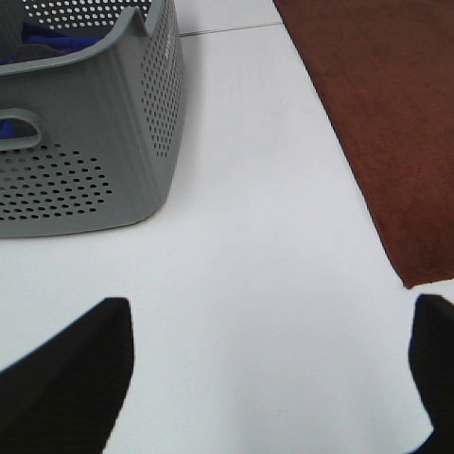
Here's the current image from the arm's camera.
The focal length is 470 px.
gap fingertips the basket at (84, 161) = 30.4 cm.
